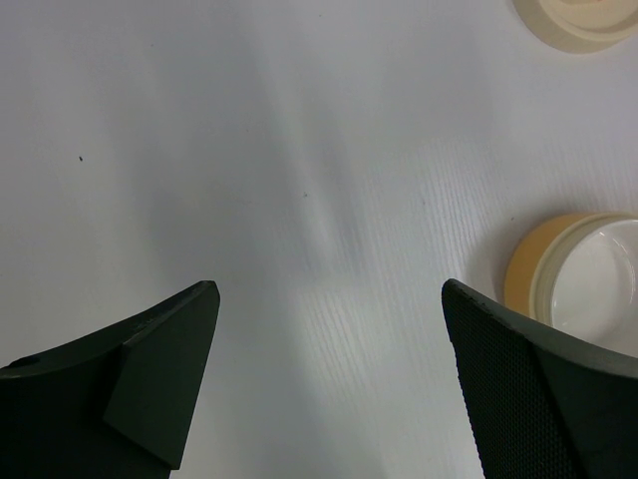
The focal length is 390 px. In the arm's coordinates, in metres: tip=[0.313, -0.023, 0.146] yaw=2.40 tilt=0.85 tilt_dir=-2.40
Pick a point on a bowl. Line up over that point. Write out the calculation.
Bowl: at (528, 275)
Spot straight below the gripper: (310, 262)
Offset right in the image ≈ 0.145 m
Offset up in the image ≈ -0.008 m
Image right, in the arm's axes = (cos(yaw), sin(yaw)) = (cos(2.40), sin(2.40)) = (-0.737, 0.675)
Image up, in the arm's axes = (-sin(yaw), cos(yaw)) = (-0.675, -0.737)
Move = offset right * image right + offset up * image up = 0.145 * (-0.737, 0.675) + (-0.008) * (-0.675, -0.737) = (-0.101, 0.104) m
Goal = tip + move = (0.313, -0.023) + (-0.101, 0.104) = (0.212, 0.081) m
Distance to move = sqrt((-0.101)^2 + 0.104^2) = 0.145 m
Lined up before moving (within 0.02 m)? 0.145 >= 0.02, so no
